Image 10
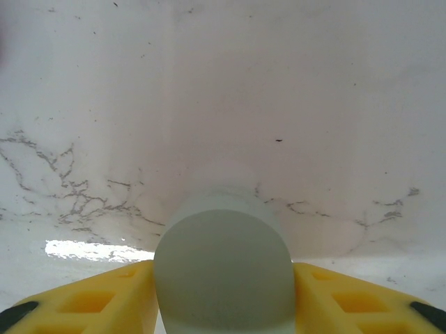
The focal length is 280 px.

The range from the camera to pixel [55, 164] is 9.4 centimetres.
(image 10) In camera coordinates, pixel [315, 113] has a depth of 8.6 centimetres.
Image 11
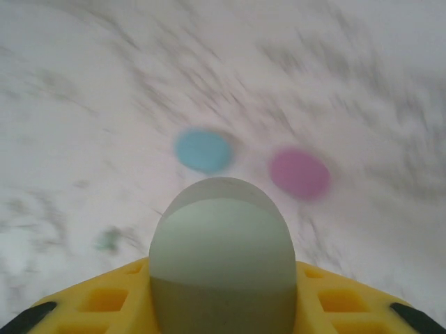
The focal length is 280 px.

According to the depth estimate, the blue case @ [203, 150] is 28.4 centimetres from the camera.
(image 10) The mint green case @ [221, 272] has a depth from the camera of 7.8 centimetres.
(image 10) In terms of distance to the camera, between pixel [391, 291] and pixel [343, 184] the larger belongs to pixel [343, 184].
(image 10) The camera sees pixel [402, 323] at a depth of 5.7 centimetres.
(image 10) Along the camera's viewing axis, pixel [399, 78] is 8.2 centimetres out.
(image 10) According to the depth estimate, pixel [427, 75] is 8.2 centimetres from the camera.
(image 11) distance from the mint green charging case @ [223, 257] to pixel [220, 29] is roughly 36.8 centimetres
